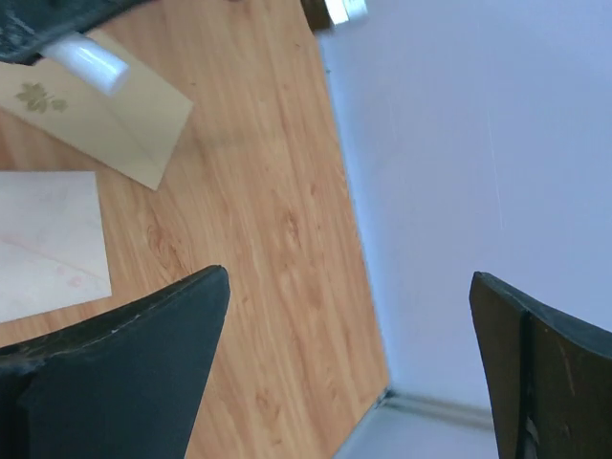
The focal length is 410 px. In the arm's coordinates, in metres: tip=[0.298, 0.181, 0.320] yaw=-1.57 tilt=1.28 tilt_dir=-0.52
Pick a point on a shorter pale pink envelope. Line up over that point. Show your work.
Shorter pale pink envelope: pixel (34, 251)
Where the gripper would land: (15, 275)
Gap right in the image ≈ 0.011 m
Gap up in the image ≈ 0.019 m
Image right, in the arm's axes = (cos(yaw), sin(yaw)) = (cos(-1.57), sin(-1.57)) = (0.001, -1.000)
Image up, in the arm's axes = (-sin(yaw), cos(yaw)) = (1.000, 0.001)
Move = gap right × image right + gap up × image up = 0.011 × (0.001, -1.000) + 0.019 × (1.000, 0.001) = (0.019, -0.011) m
New position = tip + move = (0.298, 0.181) + (0.019, -0.011) = (0.317, 0.170) m
Length of the move = √(0.019² + (-0.011)²) = 0.022 m
Lined up already (within 0.02 m)? 0.022 ≥ 0.02, so no
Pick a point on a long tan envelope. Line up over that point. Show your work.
Long tan envelope: pixel (121, 128)
Where the gripper would land: (15, 275)
Gap right in the image ≈ 0.069 m
Gap up in the image ≈ 0.136 m
Image right, in the arm's axes = (cos(yaw), sin(yaw)) = (cos(-1.57), sin(-1.57)) = (0.001, -1.000)
Image up, in the arm's axes = (-sin(yaw), cos(yaw)) = (1.000, 0.001)
Move = gap right × image right + gap up × image up = 0.069 × (0.001, -1.000) + 0.136 × (1.000, 0.001) = (0.136, -0.069) m
New position = tip + move = (0.298, 0.181) + (0.136, -0.069) = (0.434, 0.112) m
Length of the move = √(0.136² + (-0.069)²) = 0.153 m
Lined up already (within 0.02 m)? 0.153 ≥ 0.02, so no
